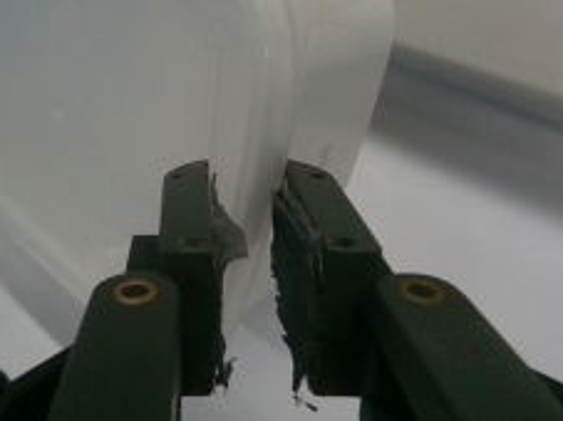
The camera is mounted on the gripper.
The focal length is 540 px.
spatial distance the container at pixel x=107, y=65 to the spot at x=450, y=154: 0.160m
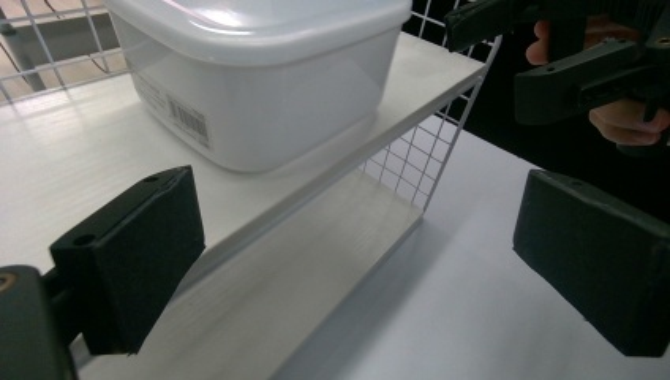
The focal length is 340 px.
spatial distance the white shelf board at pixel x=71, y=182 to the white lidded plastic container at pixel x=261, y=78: 0.098m
